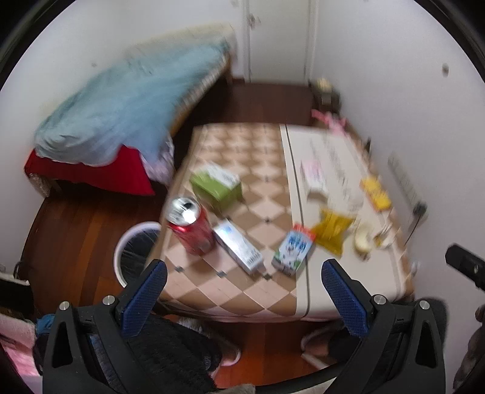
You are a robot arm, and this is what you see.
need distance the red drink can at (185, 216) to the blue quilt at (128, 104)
Approximately 68.9 cm.
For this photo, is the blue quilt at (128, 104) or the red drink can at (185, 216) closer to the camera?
The red drink can.
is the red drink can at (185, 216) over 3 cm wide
Yep.
